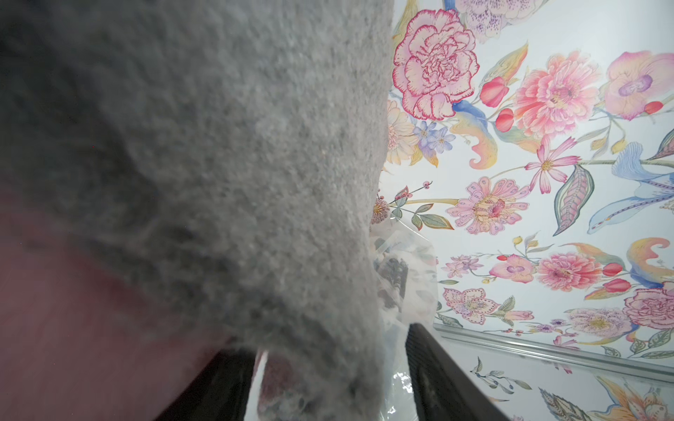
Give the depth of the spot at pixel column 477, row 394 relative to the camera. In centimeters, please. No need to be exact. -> 6 cm
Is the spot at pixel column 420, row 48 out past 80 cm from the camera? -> no
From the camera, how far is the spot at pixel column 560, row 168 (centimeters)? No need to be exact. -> 43 cm
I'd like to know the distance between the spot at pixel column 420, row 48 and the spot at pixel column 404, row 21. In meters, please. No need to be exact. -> 0.04 m
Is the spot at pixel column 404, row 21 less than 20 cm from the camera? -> no
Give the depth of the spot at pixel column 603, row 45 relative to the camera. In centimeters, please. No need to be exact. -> 32 cm
